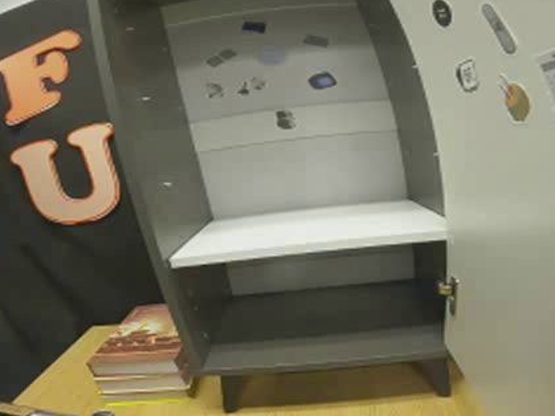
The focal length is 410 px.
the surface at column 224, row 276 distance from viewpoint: 0.843 m.
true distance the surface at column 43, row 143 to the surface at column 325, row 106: 0.656 m.
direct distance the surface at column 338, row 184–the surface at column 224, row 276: 0.326 m.
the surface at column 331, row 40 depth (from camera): 0.765 m.
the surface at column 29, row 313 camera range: 0.908 m.
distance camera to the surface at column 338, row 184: 0.824 m.
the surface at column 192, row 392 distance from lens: 0.645 m.
